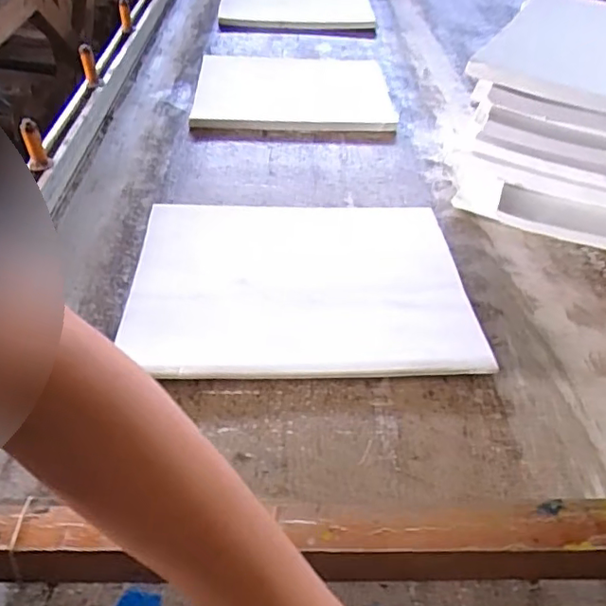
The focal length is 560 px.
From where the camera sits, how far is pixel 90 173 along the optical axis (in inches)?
23.23

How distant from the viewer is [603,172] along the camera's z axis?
45.9cm

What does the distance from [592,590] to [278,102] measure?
0.768m

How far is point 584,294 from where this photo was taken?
47.8 cm

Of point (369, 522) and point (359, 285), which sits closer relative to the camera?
point (369, 522)

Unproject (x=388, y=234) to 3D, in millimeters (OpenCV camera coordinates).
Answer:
(80, -64, 524)

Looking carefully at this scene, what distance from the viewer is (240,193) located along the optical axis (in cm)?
57.5

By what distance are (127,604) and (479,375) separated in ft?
0.865

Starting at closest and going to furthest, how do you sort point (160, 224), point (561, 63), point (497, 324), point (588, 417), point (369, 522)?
1. point (369, 522)
2. point (588, 417)
3. point (497, 324)
4. point (160, 224)
5. point (561, 63)

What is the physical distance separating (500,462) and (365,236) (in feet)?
0.793

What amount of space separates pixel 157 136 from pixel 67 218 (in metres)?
0.172

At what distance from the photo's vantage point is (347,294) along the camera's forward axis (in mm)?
463

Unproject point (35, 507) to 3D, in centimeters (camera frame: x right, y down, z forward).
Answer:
(-13.3, 10.1, 28.2)

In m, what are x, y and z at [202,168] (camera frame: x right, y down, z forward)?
(-0.110, -0.147, 0.613)

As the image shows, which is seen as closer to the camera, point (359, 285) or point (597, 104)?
point (597, 104)

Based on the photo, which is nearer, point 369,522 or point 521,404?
point 369,522

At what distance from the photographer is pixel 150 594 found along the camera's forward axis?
0.298 metres

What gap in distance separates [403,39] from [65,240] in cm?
68.1

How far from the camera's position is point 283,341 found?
41.9 centimetres

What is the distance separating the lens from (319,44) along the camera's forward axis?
0.887 meters

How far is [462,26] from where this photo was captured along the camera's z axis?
0.990 meters

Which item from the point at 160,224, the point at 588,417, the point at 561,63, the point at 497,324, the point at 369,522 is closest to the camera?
the point at 369,522

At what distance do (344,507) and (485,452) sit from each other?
0.124 m
